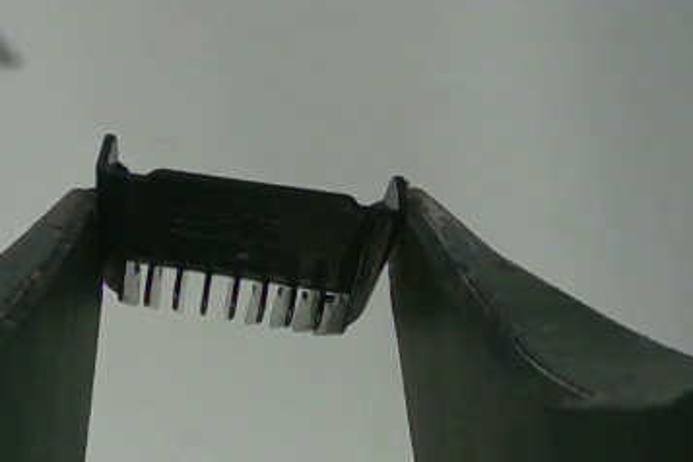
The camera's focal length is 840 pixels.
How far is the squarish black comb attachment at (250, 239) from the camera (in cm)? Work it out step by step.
Physical size ≈ 4.6 cm
Opposite edges: (97, 218), (386, 259)
Apparent size = sqrt((386 - 97)^2 + (259 - 218)^2) = 292 px
Distance = focal length * physical size / apparent size = 840 * 4.6 / 292 = 13.2 cm
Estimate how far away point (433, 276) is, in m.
0.113
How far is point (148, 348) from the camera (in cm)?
42.0
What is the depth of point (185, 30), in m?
0.410
